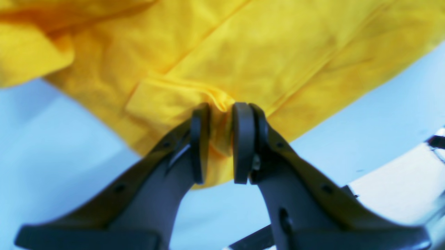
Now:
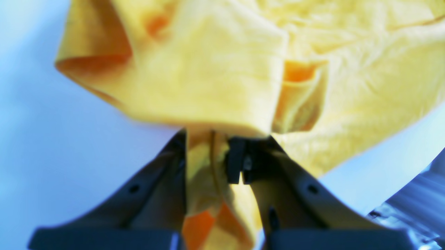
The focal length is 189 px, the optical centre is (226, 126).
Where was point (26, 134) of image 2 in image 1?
out of view
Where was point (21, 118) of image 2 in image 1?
out of view
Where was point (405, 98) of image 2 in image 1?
out of view
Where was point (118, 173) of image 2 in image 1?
[46, 101]
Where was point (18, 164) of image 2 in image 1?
out of view
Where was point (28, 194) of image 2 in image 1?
out of view
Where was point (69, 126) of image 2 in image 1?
out of view
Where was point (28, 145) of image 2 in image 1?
out of view
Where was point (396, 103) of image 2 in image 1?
out of view
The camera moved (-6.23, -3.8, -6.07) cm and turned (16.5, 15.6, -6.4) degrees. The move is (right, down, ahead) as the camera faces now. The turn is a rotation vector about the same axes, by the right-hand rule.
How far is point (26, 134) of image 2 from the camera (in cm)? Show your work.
Match in image 1: out of view, so can't triangulate
Depth by eye ≈ 13.0 cm
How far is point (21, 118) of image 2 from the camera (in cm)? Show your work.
Match in image 1: out of view, so can't triangulate
Depth by eye ≈ 12.7 cm
